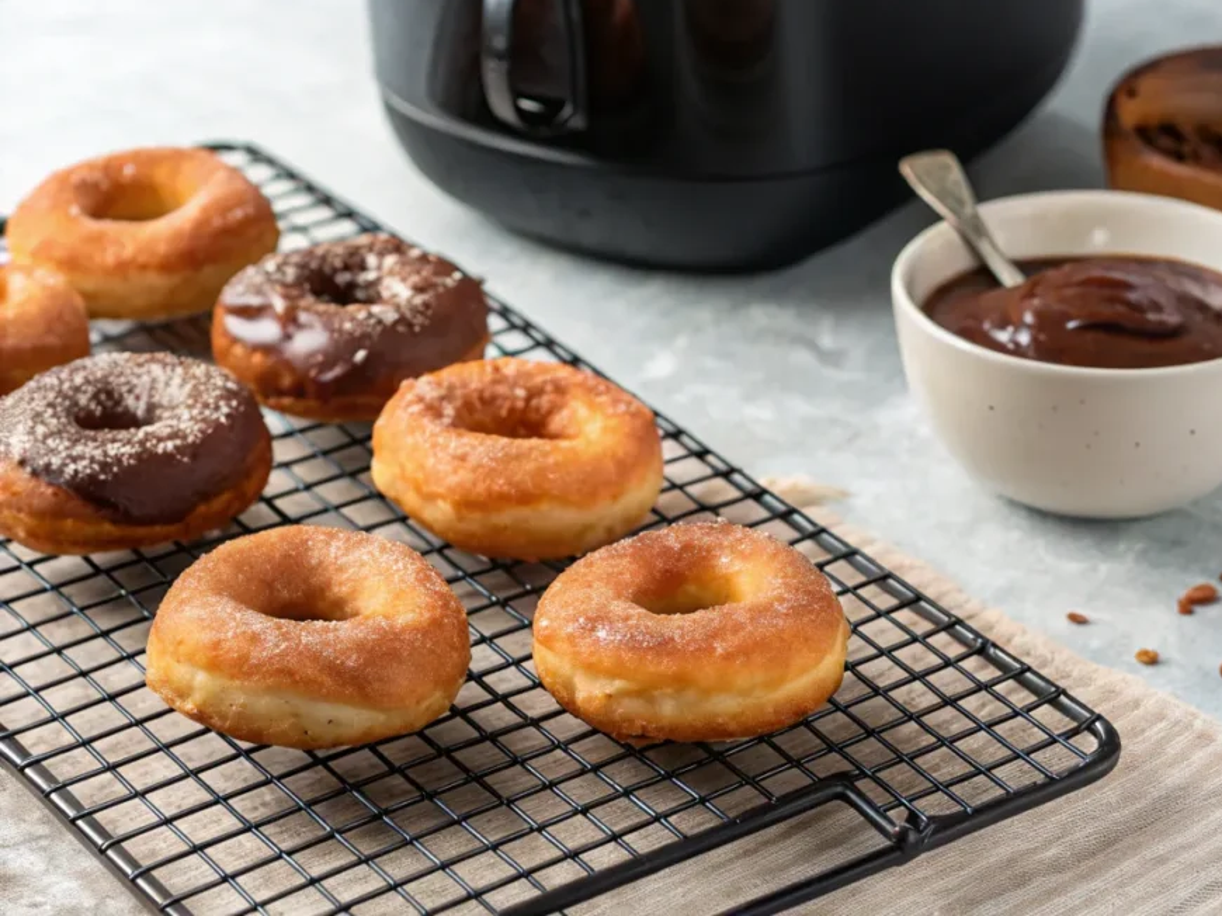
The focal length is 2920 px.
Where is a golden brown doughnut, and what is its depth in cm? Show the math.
Pixel: (309, 638)
Opposite edges: (152, 638), (468, 638)
Span in pixels = 468 - 152 = 316 px
True span ≈ 7.7 cm
Distance = focal length * true span / span in pixels = 2920 * 7.7 / 316 = 71.2 cm
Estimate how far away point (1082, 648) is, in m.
0.786
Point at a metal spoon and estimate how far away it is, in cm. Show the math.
Pixel: (957, 207)
Opposite edges: (915, 152), (1017, 284)
Span in pixels = sqrt((1017 - 915)^2 + (284 - 152)^2) = 167 px
True span ≈ 5.0 cm
Distance = focal length * true span / span in pixels = 2920 * 5.0 / 167 = 87.4 cm
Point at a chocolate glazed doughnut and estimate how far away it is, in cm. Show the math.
Pixel: (346, 323)
Opposite edges: (211, 343), (486, 304)
Span in pixels = sqrt((486 - 211)^2 + (343 - 304)^2) = 278 px
True span ≈ 8.1 cm
Distance = focal length * true span / span in pixels = 2920 * 8.1 / 278 = 85.1 cm
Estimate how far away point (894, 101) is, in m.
0.935
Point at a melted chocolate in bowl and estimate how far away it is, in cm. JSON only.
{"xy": [1107, 313], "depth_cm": 80.4}
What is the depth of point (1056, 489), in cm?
81.6
